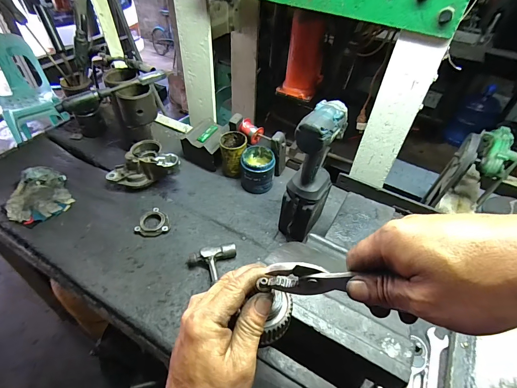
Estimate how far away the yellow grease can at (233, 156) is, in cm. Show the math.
Edges: (233, 131), (233, 178)
Physical size across the line of sight ≈ 13.5 cm
Apparent size = 178 - 131 = 47 px
Focal length ≈ 300 px
Distance from the camera = focal length · physical size / apparent size = 300 · 13.5 / 47 = 86.2 cm
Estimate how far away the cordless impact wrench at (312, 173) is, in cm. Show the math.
Edges: (328, 101), (291, 240)
Physical size across the line of sight ≈ 31.1 cm
Apparent size = √((328 - 291)² + (240 - 101)²) = 144 px
Distance from the camera = focal length · physical size / apparent size = 300 · 31.1 / 144 = 64.8 cm
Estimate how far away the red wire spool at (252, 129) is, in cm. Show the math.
Edges: (239, 124), (260, 138)
Physical size across the line of sight ≈ 7.1 cm
Apparent size = √((260 - 239)² + (138 - 124)²) = 25 px
Distance from the camera = focal length · physical size / apparent size = 300 · 7.1 / 25 = 85.2 cm
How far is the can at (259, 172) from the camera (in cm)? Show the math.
Edges: (257, 145), (257, 194)
Physical size across the line of sight ≈ 13.6 cm
Apparent size = 194 - 145 = 49 px
Distance from the camera = focal length · physical size / apparent size = 300 · 13.6 / 49 = 83.3 cm
